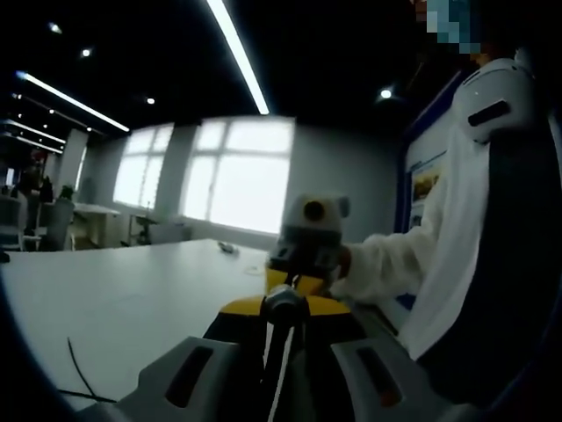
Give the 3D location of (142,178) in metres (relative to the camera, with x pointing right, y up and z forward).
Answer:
(-2.784, 0.682, 2.845)

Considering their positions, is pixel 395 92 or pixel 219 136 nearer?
pixel 395 92

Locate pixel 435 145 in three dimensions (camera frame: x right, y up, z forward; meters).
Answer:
(1.591, 0.707, 1.383)

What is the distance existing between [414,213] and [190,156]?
3398 millimetres

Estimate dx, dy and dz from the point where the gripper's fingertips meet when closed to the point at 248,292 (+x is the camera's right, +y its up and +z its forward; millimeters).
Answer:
(-176, -322, 706)

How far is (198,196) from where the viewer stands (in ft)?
8.931

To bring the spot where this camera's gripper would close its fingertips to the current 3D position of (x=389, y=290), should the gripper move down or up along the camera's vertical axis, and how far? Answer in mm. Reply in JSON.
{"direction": "down", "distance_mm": 100}

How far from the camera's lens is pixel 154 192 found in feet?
9.132

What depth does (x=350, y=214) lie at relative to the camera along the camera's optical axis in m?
2.422

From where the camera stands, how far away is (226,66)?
1.826m

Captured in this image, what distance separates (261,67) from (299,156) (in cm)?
137.3

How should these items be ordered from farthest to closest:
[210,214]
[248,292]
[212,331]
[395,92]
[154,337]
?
1. [210,214]
2. [395,92]
3. [248,292]
4. [154,337]
5. [212,331]

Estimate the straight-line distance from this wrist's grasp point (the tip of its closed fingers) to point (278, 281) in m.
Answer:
0.047

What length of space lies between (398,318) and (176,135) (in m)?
4.503

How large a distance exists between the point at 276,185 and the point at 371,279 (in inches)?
92.02

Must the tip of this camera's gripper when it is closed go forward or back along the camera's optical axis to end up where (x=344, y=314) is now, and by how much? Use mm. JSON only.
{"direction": "back", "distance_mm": 41}

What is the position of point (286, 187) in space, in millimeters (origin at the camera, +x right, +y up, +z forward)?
(36, 344, 2546)

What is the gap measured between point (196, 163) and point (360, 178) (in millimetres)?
2569

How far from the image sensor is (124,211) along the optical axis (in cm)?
286.3

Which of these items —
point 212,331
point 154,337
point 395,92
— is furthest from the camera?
point 395,92

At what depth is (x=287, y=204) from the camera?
2.527 metres

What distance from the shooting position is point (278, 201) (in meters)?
2.559

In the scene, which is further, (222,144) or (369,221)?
(222,144)

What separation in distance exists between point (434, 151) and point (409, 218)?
0.888 meters

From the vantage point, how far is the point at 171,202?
2.725 meters

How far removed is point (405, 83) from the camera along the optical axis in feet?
5.147

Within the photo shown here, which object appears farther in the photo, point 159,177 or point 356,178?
point 159,177
